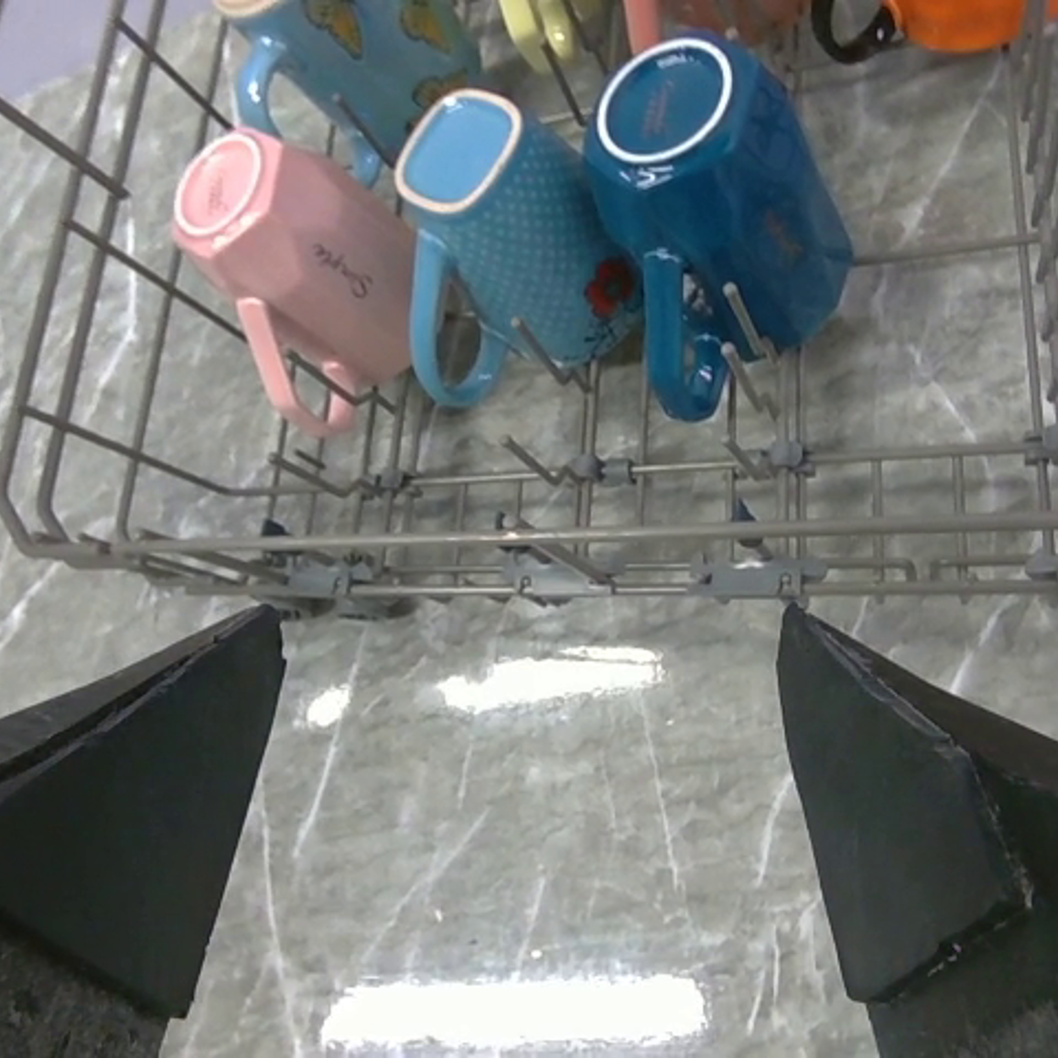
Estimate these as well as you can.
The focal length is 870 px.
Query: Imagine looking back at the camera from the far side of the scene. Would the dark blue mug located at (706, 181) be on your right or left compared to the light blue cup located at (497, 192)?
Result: left
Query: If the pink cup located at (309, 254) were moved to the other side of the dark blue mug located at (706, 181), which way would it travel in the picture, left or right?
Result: right
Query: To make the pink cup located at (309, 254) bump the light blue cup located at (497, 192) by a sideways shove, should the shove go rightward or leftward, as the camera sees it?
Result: rightward
